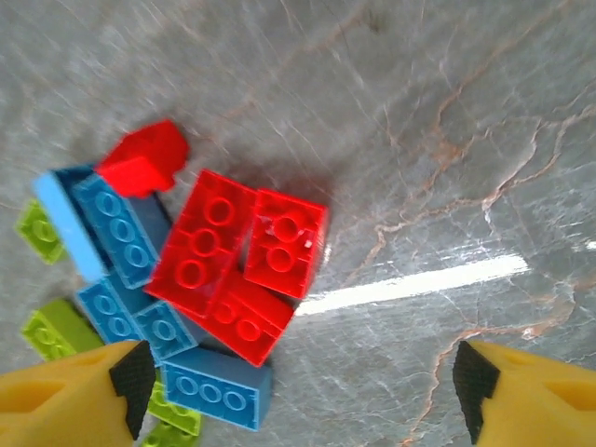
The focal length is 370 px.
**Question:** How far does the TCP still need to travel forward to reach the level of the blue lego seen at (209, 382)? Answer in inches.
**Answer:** Roughly 3.2 in

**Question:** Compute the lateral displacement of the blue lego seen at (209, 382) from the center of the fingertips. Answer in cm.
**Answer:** 5.5 cm left

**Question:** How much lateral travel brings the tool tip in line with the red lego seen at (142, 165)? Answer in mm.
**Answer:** 75 mm left

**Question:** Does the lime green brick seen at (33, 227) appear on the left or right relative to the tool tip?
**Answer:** Left

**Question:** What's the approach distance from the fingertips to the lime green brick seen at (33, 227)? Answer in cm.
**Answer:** Roughly 13.0 cm

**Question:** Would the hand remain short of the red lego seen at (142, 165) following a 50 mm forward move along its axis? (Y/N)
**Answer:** Y

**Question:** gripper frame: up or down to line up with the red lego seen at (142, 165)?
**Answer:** Up

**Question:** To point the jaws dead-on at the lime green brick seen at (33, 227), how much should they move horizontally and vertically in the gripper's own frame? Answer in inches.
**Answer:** 6.5 in left, 1.2 in down

